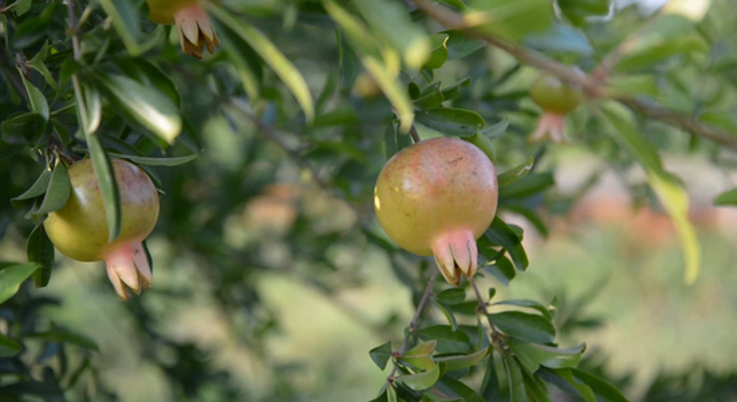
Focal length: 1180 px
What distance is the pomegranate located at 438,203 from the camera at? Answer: 62.5 cm
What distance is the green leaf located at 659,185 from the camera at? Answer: 55.1 cm
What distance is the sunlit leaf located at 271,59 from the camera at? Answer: 52.5 cm
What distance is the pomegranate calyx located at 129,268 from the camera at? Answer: 63.0 cm
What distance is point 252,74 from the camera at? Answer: 57.0 cm
